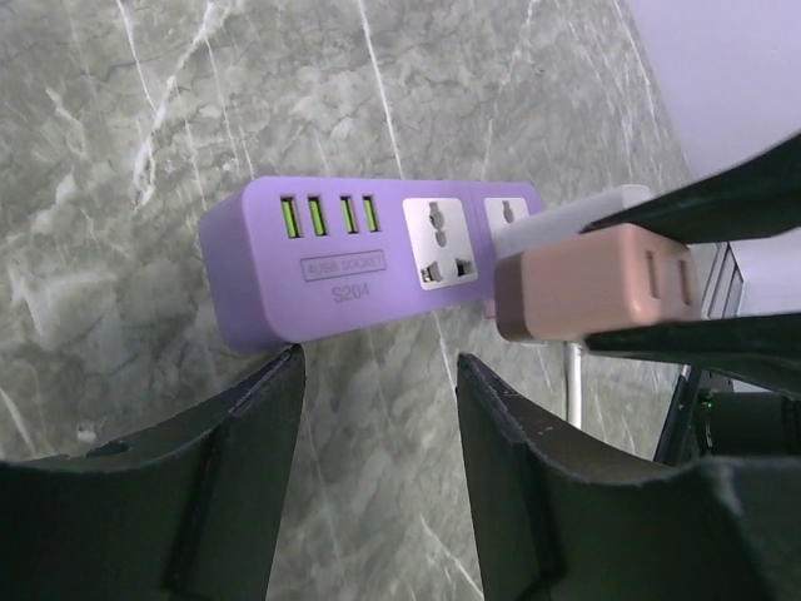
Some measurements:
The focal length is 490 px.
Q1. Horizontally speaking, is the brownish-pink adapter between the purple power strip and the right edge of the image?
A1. yes

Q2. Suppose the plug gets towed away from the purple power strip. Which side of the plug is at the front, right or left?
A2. right

